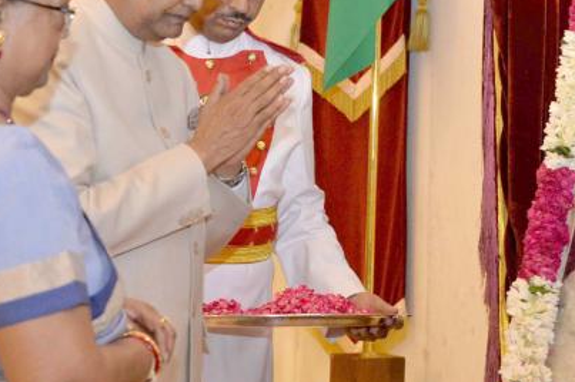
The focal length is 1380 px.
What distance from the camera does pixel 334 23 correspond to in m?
5.11

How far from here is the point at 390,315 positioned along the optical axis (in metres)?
3.65

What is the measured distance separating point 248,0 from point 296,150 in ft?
1.62

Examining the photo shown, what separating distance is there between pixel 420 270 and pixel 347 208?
404 millimetres

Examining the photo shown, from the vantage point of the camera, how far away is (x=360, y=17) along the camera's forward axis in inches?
198

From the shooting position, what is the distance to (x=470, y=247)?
17.3 feet

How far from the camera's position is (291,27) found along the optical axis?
6011 millimetres

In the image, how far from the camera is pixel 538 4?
187 inches

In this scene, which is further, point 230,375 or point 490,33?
point 490,33

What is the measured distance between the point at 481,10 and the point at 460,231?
2.79ft

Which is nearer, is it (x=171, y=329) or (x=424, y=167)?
(x=171, y=329)

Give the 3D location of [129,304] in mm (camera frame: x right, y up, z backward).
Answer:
(-271, -194, -2383)

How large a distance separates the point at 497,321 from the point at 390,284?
0.78 metres

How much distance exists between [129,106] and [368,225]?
2.41 meters

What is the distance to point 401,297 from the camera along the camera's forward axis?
553 cm

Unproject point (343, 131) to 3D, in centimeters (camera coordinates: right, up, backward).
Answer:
(23, 24, -571)

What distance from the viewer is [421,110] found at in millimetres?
5542

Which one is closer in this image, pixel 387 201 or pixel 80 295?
pixel 80 295

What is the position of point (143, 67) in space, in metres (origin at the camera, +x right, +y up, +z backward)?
(-0.32, 0.27, -3.08)

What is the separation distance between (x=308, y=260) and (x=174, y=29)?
1155 mm

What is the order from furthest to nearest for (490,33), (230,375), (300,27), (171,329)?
1. (300,27)
2. (490,33)
3. (230,375)
4. (171,329)

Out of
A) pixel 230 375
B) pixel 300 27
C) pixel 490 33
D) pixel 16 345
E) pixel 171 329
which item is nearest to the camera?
pixel 16 345

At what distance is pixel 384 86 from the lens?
5504mm
